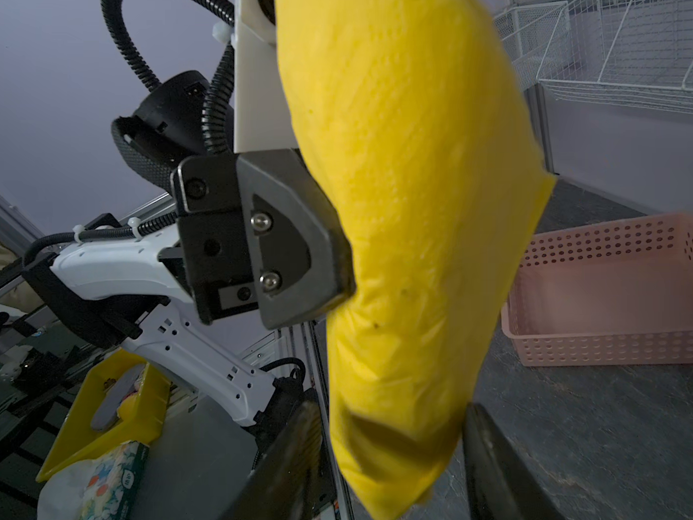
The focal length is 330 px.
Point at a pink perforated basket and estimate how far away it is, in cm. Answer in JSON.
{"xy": [629, 338], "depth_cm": 43.2}
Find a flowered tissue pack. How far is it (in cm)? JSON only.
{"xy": [109, 482], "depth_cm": 60.5}
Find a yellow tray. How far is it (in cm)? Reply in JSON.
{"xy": [63, 441], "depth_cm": 71.1}
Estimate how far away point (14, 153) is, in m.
0.540
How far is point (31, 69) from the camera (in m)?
0.510
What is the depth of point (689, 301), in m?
0.502
